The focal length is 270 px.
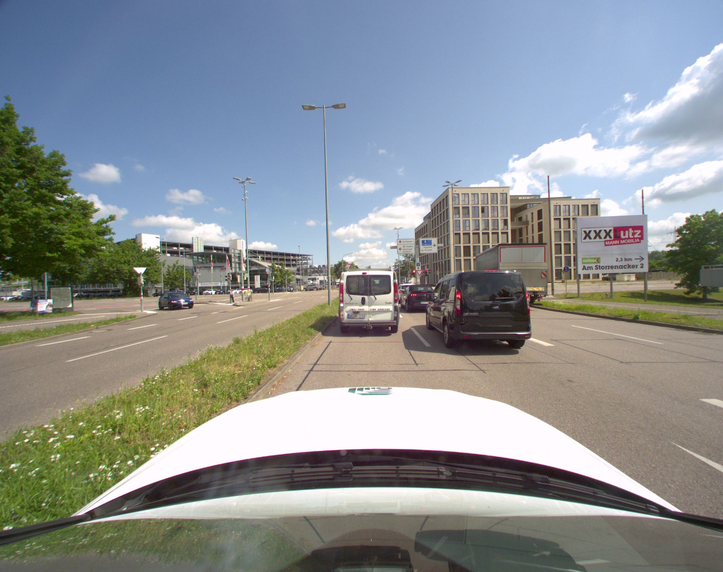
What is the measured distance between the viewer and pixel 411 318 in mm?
12202

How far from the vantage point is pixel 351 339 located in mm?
7605

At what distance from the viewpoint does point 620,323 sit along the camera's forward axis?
9.76 metres

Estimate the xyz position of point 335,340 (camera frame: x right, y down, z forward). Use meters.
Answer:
(-0.86, 1.54, 7.52)

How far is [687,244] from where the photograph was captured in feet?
85.4

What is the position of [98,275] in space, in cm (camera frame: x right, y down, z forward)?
(-5834, -193, 5898)

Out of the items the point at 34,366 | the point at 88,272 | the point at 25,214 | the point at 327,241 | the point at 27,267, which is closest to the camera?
the point at 34,366

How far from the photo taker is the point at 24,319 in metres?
16.2

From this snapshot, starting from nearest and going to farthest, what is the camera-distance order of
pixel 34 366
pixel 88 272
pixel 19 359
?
pixel 34 366, pixel 19 359, pixel 88 272

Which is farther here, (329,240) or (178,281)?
(178,281)

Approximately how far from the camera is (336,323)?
10.6 m

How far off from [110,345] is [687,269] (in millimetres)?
42305

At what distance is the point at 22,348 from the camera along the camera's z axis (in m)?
8.14

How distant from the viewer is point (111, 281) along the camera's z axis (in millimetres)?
55429

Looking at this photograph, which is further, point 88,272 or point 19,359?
point 88,272

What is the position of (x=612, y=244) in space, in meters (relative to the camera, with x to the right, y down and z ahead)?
(18.33, -2.91, 20.14)

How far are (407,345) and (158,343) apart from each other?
7.36 meters

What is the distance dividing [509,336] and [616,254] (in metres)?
21.4

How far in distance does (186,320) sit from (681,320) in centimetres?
2054

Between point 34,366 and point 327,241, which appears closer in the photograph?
point 34,366

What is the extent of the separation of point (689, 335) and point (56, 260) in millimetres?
37452

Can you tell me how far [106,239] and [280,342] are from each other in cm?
3019

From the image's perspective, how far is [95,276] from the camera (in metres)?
54.9
